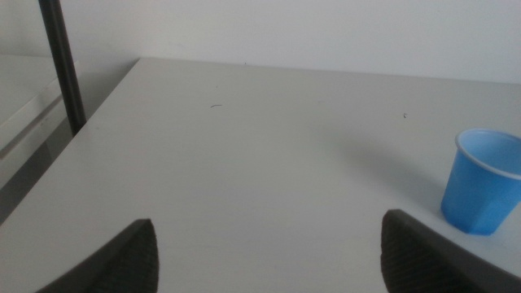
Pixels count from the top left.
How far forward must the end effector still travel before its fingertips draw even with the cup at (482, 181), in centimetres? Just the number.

16.5

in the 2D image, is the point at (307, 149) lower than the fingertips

no

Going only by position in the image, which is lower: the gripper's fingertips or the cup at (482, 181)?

the gripper's fingertips

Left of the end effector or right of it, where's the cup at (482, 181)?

right

